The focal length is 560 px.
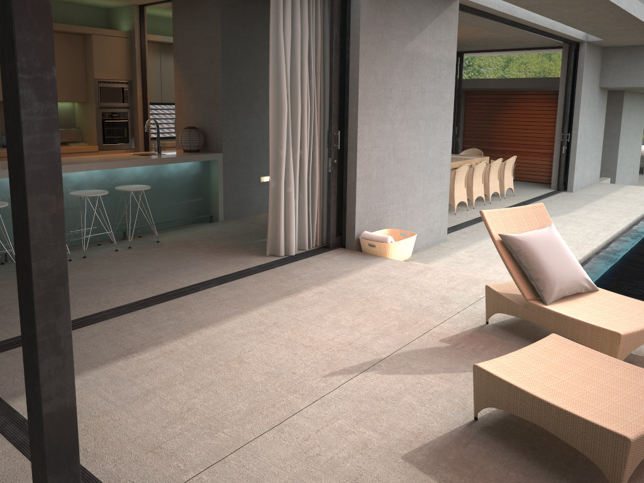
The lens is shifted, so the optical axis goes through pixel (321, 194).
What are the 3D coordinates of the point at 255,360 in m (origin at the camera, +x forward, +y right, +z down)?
(3.45, -0.42, 1.02)

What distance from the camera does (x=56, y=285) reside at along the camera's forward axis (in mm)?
1899

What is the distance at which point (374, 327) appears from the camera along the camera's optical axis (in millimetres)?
3980

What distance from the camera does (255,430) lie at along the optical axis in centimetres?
271

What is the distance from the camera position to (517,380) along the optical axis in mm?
2662

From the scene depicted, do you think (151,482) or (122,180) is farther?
(122,180)

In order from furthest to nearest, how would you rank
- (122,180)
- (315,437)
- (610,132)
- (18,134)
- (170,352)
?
(610,132)
(122,180)
(170,352)
(315,437)
(18,134)

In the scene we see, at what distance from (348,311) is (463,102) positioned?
1541cm

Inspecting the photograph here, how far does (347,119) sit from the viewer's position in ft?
19.4

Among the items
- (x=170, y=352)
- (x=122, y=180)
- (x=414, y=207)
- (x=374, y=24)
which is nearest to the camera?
(x=170, y=352)

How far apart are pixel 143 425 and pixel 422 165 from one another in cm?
501

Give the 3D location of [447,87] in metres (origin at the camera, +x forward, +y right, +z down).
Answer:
(7.27, 1.64, -1.40)

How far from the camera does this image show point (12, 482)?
7.51ft

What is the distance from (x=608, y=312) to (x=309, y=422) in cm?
212

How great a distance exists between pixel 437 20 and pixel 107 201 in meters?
4.48

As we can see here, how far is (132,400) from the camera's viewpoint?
2.96 metres

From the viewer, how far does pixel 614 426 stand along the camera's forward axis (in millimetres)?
2278

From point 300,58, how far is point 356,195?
1551 mm

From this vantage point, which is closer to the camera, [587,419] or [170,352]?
[587,419]

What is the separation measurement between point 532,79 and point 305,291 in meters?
11.4

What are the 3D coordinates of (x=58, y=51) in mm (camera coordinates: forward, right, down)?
(7710, -3651, -1983)

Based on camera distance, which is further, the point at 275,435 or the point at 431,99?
the point at 431,99

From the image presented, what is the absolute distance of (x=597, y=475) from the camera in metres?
2.41
